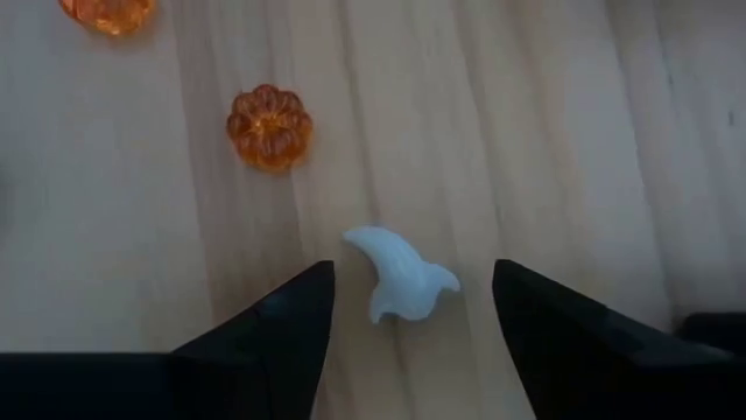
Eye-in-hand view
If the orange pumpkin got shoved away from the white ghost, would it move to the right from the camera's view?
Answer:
no
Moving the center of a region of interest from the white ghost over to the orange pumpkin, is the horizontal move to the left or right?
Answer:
left
